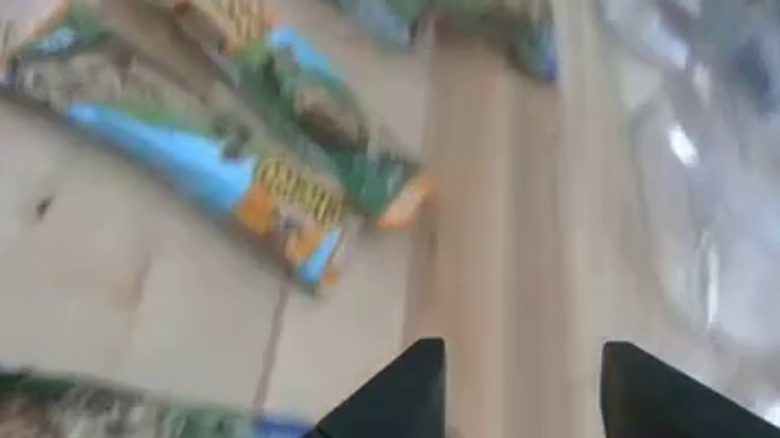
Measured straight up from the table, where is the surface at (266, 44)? 1.6 centimetres
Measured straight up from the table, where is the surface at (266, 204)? 1.6 centimetres
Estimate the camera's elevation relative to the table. 20.9 centimetres
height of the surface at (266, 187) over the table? 1.6 centimetres
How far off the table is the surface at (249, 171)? 1.6 centimetres
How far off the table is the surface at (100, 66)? 1.6 centimetres
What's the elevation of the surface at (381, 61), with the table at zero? 0.0 centimetres
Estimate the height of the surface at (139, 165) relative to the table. 0.0 centimetres
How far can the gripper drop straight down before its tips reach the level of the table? 13.0 centimetres
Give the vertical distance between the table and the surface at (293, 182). 1.6 centimetres
